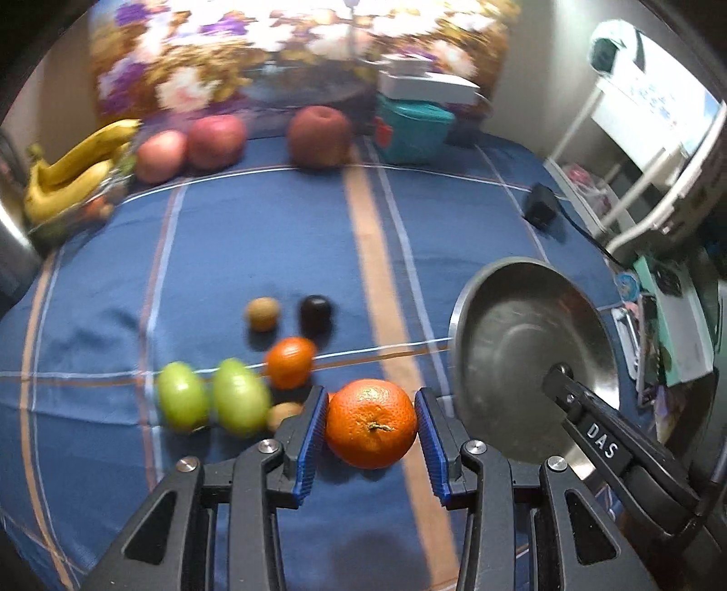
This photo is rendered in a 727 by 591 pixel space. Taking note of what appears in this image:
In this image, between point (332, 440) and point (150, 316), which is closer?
point (332, 440)

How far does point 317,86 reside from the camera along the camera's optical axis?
0.855 ft

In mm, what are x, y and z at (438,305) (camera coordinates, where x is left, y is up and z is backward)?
(-63, 13, -242)

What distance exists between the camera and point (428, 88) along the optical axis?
0.763 feet

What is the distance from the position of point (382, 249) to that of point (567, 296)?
0.699ft

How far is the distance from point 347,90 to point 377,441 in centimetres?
39.1

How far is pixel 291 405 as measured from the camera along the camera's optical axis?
17.4cm

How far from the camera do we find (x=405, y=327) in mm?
228

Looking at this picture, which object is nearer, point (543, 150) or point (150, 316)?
point (150, 316)

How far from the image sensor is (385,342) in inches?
8.64

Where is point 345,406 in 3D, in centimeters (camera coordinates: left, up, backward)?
(0.9, -3.4, -10.4)

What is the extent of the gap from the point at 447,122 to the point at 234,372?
34.1cm

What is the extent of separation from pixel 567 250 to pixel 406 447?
1.277 feet

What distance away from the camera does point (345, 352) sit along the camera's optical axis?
0.692 feet

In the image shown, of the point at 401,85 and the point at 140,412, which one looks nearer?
the point at 140,412

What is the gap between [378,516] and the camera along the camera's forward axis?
16.6cm

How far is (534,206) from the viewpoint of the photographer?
30.3cm

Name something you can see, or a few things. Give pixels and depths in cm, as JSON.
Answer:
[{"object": "steel bowl", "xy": [500, 409], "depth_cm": 21.5}, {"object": "teal box", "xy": [413, 127], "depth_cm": 26.5}, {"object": "brown fruit", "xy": [262, 313], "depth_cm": 19.2}]
